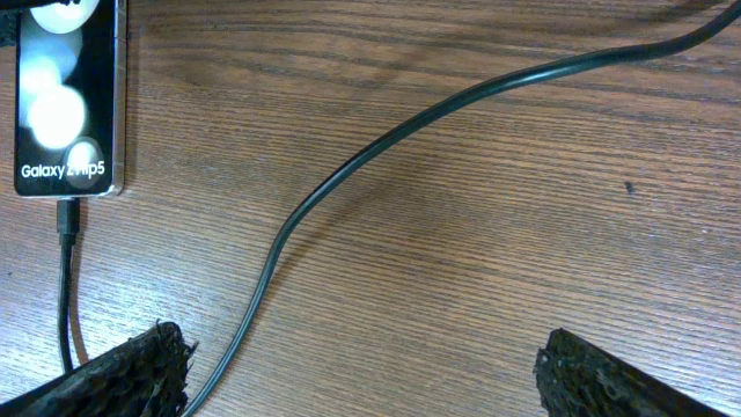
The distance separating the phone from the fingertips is 22 cm.
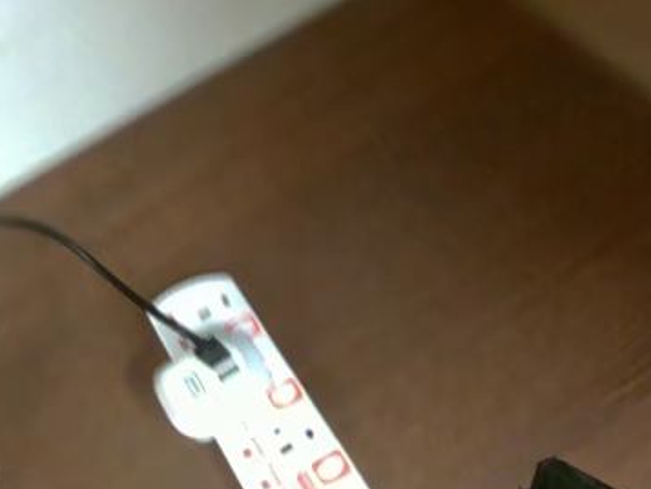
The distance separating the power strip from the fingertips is 27 cm.
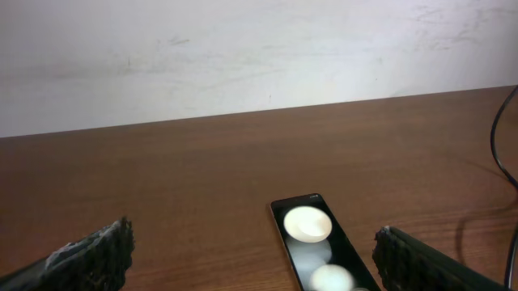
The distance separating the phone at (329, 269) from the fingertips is 20 cm.
